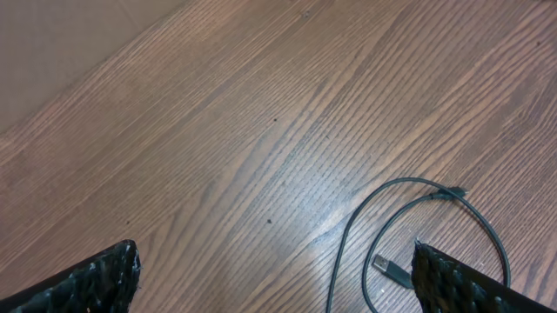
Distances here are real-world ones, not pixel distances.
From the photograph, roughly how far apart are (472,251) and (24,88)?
1.819 ft

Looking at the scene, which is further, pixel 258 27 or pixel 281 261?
pixel 258 27

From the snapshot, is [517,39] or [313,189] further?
[517,39]

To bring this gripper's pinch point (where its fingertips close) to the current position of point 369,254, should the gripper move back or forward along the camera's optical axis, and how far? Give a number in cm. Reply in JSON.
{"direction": "forward", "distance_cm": 18.3}

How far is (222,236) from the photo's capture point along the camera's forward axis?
300 mm

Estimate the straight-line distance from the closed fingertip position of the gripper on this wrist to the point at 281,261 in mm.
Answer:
203

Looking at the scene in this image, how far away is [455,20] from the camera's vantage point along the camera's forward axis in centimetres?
37.2

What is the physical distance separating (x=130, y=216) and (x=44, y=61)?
9.22 inches

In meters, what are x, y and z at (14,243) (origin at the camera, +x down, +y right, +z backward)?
(0.099, -0.301, -0.319)

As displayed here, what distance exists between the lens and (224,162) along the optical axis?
1.082 feet

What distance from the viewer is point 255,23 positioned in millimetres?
403

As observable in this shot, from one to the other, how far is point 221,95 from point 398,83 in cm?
22.2

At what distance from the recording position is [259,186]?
31.5cm

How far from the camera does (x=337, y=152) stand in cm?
32.2

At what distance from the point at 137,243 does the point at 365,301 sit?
0.241m

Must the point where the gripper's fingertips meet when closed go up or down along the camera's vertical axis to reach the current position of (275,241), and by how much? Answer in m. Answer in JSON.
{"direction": "down", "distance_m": 0.054}

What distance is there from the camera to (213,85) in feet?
1.217

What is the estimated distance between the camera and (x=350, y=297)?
0.879ft

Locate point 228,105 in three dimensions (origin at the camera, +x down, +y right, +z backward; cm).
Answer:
(-6.5, -6.4, -35.8)

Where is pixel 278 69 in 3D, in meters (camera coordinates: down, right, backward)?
(-0.114, -0.001, -0.370)

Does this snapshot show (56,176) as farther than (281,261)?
Yes

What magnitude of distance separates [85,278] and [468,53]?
0.433 meters

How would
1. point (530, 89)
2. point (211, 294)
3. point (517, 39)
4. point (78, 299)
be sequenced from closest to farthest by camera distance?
point (78, 299), point (211, 294), point (530, 89), point (517, 39)

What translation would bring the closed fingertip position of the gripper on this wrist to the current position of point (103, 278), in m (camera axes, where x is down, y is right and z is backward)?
(-0.001, -0.047, 0.019)

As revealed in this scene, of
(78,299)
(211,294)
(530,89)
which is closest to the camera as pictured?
(78,299)

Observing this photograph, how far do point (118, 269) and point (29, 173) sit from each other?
1.238 ft

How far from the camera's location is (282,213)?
0.303m
